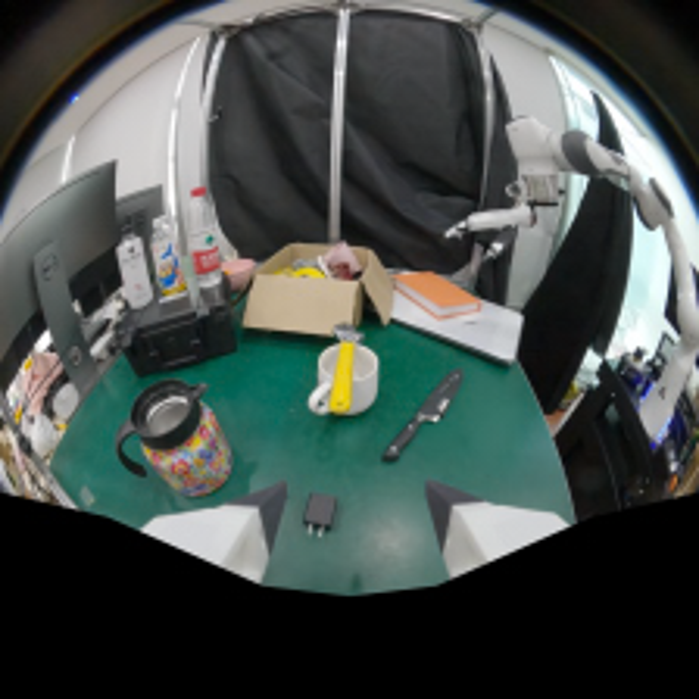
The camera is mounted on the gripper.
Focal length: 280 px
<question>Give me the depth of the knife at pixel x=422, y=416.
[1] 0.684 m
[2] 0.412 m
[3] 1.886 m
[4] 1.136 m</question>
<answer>2</answer>
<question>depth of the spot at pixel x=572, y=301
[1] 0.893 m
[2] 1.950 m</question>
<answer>1</answer>
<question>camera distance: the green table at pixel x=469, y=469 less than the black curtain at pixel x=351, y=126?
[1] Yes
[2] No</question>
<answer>1</answer>
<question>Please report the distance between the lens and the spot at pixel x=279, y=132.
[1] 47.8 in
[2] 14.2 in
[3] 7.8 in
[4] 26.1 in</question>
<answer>4</answer>
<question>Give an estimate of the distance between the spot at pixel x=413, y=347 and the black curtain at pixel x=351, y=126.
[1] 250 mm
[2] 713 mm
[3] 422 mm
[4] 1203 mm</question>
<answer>2</answer>
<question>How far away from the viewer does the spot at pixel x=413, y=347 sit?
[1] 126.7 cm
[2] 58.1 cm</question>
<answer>2</answer>
